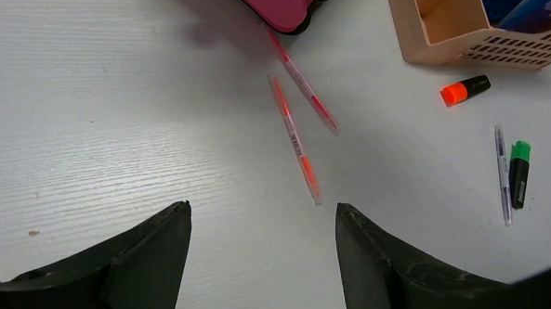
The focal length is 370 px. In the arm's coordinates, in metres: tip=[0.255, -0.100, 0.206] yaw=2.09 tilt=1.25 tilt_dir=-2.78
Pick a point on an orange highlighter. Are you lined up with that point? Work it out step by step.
Orange highlighter: at (276, 87)
Where the gripper would land if lowered straight down: (173, 253)
Offset right in the image ≈ 0.092 m
Offset up in the image ≈ 0.183 m
Image right, in the arm's axes = (cos(yaw), sin(yaw)) = (cos(2.09), sin(2.09)) = (-0.496, 0.868)
Image up, in the arm's axes = (-sin(yaw), cos(yaw)) = (-0.868, -0.496)
Move = offset right · image right + offset up · image up = 0.092 · (-0.496, 0.868) + 0.183 · (-0.868, -0.496) = (-0.204, -0.011) m
Target = tip + move = (0.255, -0.100) + (-0.204, -0.011) = (0.051, -0.111) m
Length of the move = √((-0.204)² + (-0.011)²) = 0.204 m
Lined up (within 0.02 m)? 0.204 ≥ 0.02, so no
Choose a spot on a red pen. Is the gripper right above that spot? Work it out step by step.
Red pen: at (301, 82)
Where the gripper would land if lowered straight down: (173, 253)
Offset right in the image ≈ 0.121 m
Offset up in the image ≈ 0.196 m
Image right, in the arm's axes = (cos(yaw), sin(yaw)) = (cos(2.09), sin(2.09)) = (-0.496, 0.868)
Image up, in the arm's axes = (-sin(yaw), cos(yaw)) = (-0.868, -0.496)
Move = offset right · image right + offset up · image up = 0.121 · (-0.496, 0.868) + 0.196 · (-0.868, -0.496) = (-0.230, 0.008) m
Target = tip + move = (0.255, -0.100) + (-0.230, 0.008) = (0.025, -0.092) m
Length of the move = √((-0.230)² + 0.008²) = 0.230 m
Lined up (within 0.02 m)? 0.230 ≥ 0.02, so no
